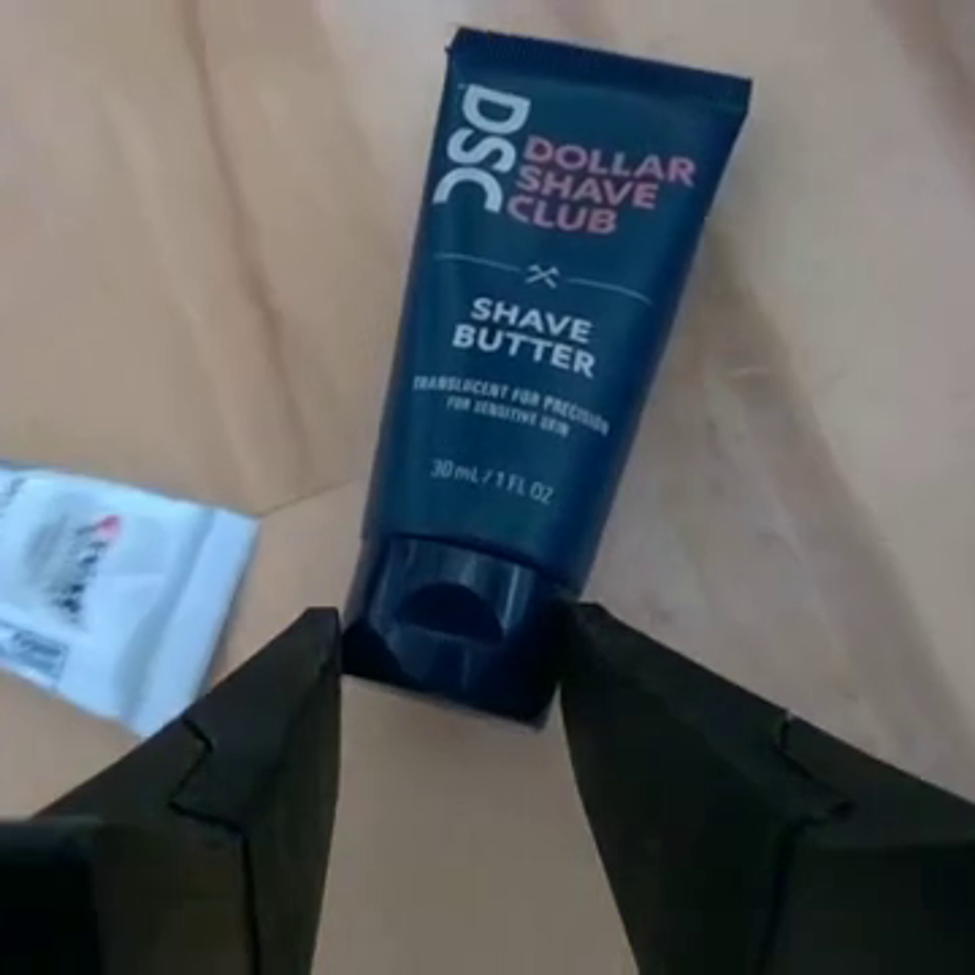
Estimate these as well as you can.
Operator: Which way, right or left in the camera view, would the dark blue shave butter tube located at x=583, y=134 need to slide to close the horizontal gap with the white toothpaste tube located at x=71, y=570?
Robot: left
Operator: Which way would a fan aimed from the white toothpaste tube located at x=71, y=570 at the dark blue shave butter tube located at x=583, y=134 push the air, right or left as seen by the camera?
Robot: right
